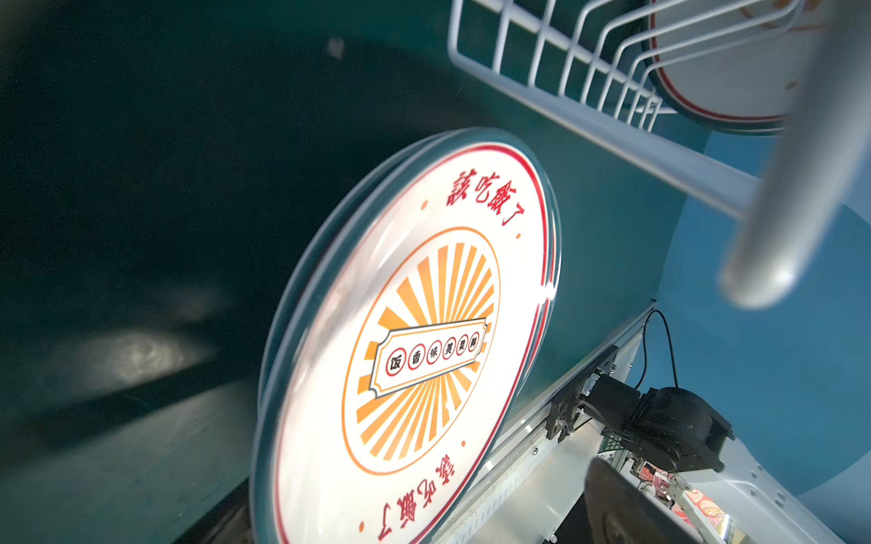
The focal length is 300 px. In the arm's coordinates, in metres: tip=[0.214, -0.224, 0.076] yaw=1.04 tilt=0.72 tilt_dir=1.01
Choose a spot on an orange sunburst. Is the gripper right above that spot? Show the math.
Orange sunburst: at (424, 330)
Where the gripper would land: (355, 392)
Gap right in the image ≈ 0.043 m
Gap up in the image ≈ 0.006 m
Image right, in the arm's axes = (cos(yaw), sin(yaw)) = (cos(1.04), sin(1.04)) = (0.506, 0.862)
Image up, in the arm's axes = (-sin(yaw), cos(yaw)) = (-0.862, 0.506)
Move = gap right * image right + gap up * image up = 0.043 * (0.506, 0.862) + 0.006 * (-0.862, 0.506) = (0.017, 0.040) m
New position = tip + move = (0.214, -0.224) + (0.017, 0.040) = (0.231, -0.184) m
Length of the move = sqrt(0.017^2 + 0.040^2) = 0.043 m
Lined up (within 0.02 m)? 0.043 >= 0.02, so no
